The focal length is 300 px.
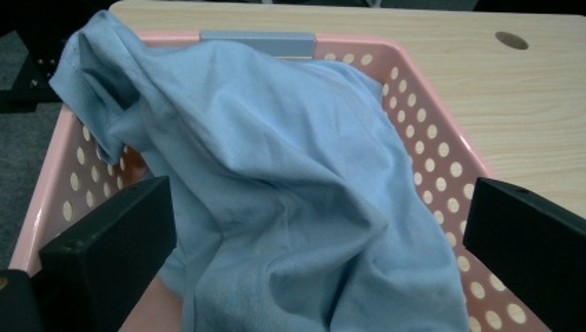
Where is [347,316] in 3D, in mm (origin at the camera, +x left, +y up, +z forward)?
(-22, -62, 123)

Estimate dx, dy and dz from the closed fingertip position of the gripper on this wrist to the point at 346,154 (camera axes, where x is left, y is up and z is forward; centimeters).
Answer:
(-1.7, 1.4, 3.9)

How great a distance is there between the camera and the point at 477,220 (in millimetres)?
87

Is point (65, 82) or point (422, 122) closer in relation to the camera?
point (65, 82)

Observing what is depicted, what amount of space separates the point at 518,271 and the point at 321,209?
7.2 cm

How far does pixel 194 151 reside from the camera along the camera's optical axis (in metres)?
0.136

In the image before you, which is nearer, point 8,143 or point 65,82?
point 65,82

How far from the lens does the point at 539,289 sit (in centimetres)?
6.9

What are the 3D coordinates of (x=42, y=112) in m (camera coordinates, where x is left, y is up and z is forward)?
(0.950, 0.203, 1.126)

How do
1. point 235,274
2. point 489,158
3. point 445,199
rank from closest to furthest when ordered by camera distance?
point 235,274 < point 445,199 < point 489,158

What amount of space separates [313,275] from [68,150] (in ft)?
0.394

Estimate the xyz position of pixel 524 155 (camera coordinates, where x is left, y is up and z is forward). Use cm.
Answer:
(-23.2, 1.1, 29.8)

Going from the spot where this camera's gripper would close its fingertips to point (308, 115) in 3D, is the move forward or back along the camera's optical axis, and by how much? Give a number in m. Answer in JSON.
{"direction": "forward", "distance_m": 0.033}

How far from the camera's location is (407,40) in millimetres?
404

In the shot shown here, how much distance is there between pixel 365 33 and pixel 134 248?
0.409 metres

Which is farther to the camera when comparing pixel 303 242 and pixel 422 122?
pixel 422 122

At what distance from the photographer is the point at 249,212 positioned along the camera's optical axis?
148mm

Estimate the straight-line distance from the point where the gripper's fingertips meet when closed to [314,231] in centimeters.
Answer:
2.5

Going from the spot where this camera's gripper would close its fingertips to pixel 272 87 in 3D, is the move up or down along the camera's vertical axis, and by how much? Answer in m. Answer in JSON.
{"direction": "up", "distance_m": 0.047}

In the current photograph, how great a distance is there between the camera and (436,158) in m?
0.190

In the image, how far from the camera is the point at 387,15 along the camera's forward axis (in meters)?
0.442

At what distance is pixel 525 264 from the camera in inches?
2.84

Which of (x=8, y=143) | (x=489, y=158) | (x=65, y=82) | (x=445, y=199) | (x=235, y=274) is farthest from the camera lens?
(x=8, y=143)

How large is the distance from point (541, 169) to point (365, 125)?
227mm

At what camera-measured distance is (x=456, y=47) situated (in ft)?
1.356

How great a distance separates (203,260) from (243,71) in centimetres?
10.1

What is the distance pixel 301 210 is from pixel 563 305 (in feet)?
0.299
